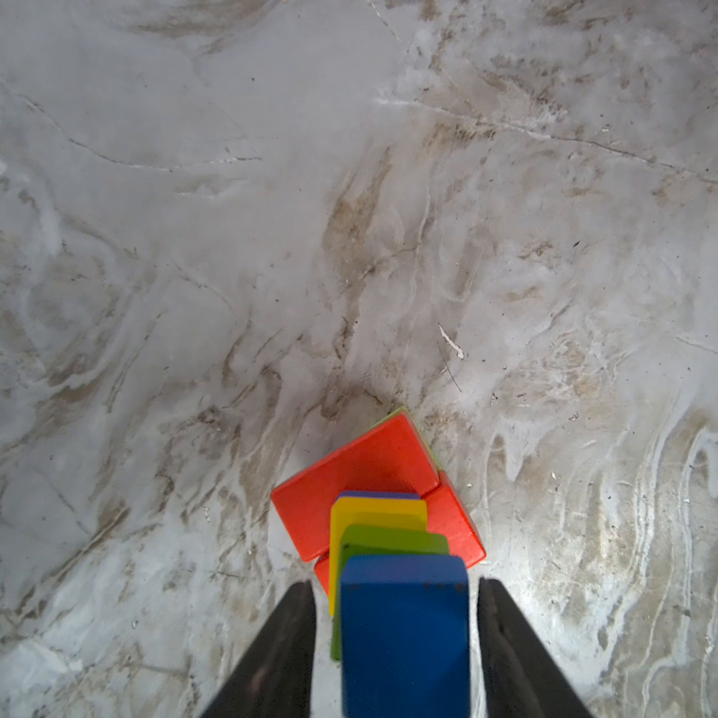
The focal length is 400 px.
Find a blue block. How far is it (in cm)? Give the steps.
Pixel: (405, 607)
Edge pixels: (341, 636), (468, 636)
Size in pixels = 468 - 341 = 127 px
Actual size ≈ 2.7 cm
Distance from the camera = focal length · actual size / size in pixels = 400 · 2.7 / 127 = 8.5 cm
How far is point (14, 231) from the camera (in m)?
0.209
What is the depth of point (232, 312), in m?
0.203
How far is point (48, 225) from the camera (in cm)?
20.8
